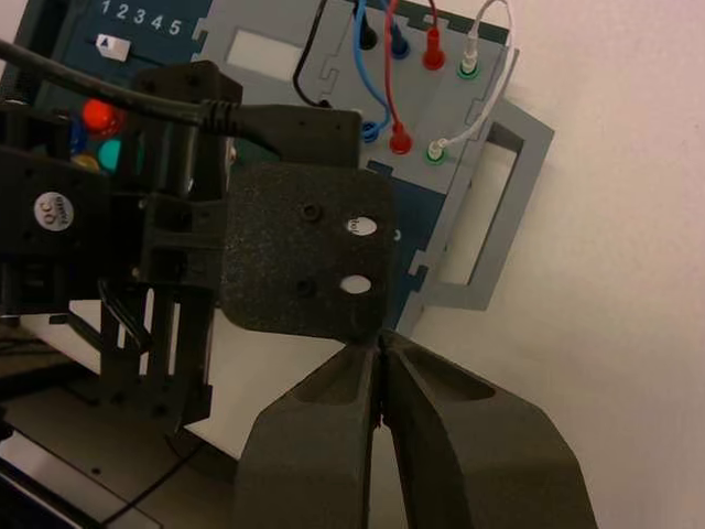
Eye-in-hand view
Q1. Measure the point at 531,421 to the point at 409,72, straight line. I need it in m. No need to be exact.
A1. Around 0.26 m.

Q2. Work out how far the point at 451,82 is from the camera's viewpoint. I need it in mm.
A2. Around 288 mm.

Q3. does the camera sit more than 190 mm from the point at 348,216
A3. No.

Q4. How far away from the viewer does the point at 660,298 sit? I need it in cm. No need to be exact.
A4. Around 34 cm.

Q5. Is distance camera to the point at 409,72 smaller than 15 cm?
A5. No.

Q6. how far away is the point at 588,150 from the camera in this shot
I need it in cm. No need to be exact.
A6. Around 35 cm.

